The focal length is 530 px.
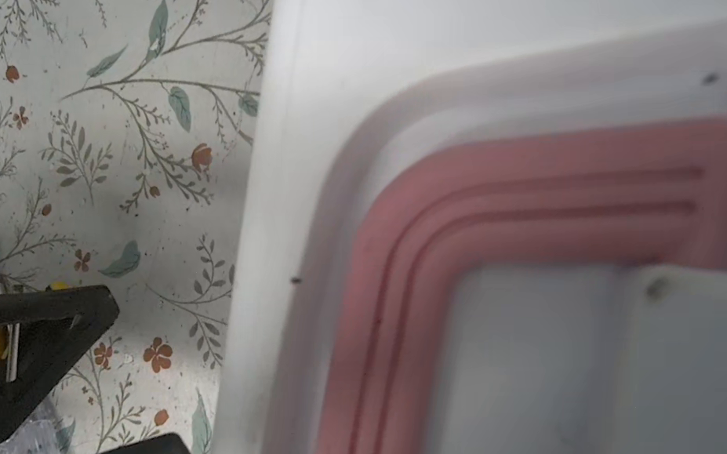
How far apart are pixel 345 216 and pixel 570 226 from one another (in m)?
0.035

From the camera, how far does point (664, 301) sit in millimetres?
84

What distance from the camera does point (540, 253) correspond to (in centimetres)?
9.2

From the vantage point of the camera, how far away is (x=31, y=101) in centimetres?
27.9

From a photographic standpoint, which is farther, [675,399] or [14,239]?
[14,239]

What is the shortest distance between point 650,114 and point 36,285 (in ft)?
0.951

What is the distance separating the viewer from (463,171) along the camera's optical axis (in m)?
0.094

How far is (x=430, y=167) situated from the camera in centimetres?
9.5

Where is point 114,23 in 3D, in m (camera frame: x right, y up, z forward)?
(-0.131, 0.100, 0.268)

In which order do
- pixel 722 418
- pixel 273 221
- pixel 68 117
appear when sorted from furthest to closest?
pixel 68 117, pixel 273 221, pixel 722 418

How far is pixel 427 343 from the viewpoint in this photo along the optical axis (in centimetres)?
9.4

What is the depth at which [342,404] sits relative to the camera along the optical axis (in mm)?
93

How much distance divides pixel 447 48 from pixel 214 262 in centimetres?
17.3

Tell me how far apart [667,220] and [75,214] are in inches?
10.47

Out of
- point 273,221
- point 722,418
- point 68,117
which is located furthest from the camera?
point 68,117

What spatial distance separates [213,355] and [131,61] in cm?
14.8

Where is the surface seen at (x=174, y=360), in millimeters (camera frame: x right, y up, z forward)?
(-92, -61, 240)

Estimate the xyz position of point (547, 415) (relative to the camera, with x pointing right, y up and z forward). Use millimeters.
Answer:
(27, -28, 88)

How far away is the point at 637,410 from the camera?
0.270ft

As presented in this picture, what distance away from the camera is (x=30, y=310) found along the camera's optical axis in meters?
0.182

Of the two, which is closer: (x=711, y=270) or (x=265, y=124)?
(x=711, y=270)

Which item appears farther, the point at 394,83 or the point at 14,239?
the point at 14,239
